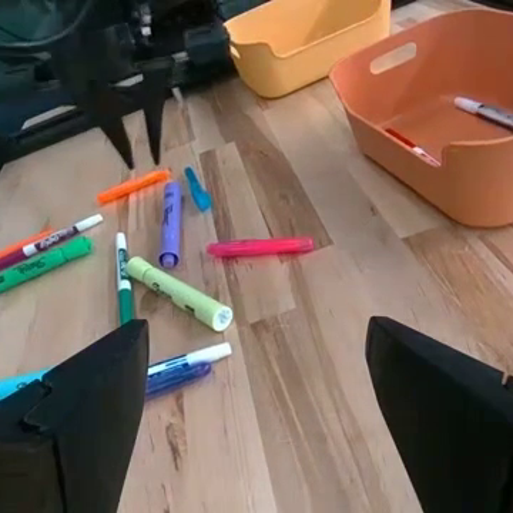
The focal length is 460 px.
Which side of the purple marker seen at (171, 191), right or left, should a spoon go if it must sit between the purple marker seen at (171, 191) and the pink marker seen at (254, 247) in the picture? right
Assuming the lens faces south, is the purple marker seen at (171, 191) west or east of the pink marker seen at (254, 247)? east
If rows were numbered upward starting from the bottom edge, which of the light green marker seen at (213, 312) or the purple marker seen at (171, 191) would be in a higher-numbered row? the purple marker
